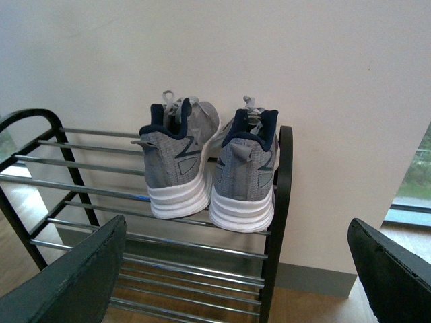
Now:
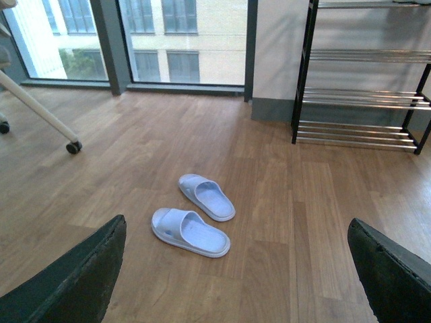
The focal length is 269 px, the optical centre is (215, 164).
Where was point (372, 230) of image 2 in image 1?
on the gripper
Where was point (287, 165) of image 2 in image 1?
hidden
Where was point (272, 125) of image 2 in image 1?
hidden
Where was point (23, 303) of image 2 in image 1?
on the gripper
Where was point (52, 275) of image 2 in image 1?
on the gripper
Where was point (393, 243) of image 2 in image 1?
on the gripper
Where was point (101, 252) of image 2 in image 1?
on the gripper
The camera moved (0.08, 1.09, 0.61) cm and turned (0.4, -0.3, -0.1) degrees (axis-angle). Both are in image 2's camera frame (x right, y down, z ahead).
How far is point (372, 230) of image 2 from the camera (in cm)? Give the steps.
In image 1: it moves with the camera, so can't triangulate
Depth ≈ 8.9 cm
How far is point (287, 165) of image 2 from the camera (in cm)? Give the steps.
In image 1: hidden, so can't triangulate
Depth ≈ 105.6 cm
